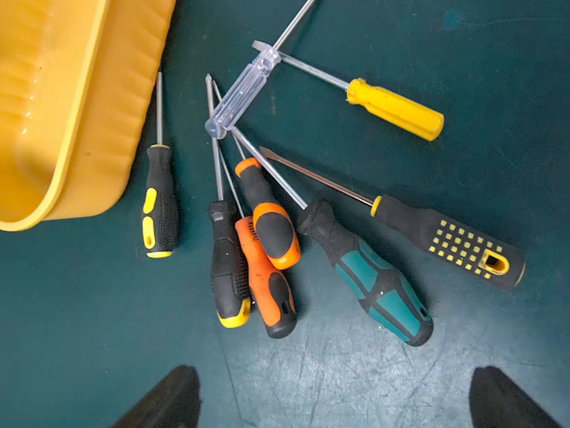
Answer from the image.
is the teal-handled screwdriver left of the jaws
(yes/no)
No
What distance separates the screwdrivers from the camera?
The scene depth at the screwdrivers is 22.8 centimetres.
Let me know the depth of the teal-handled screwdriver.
The camera's distance to the teal-handled screwdriver comes out to 20.2 centimetres.
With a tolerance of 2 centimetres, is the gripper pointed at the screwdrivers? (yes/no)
No
